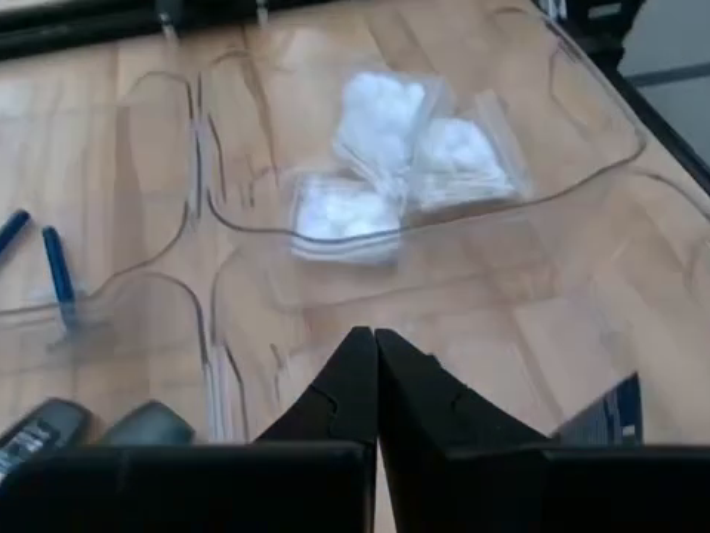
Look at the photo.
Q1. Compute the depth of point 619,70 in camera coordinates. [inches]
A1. Around 19.4 in

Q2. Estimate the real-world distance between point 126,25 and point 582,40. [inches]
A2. Around 19.4 in

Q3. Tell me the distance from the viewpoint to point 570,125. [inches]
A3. Around 17.5 in

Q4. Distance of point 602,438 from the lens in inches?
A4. Around 8.3 in

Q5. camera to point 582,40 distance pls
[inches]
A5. Around 19.8 in

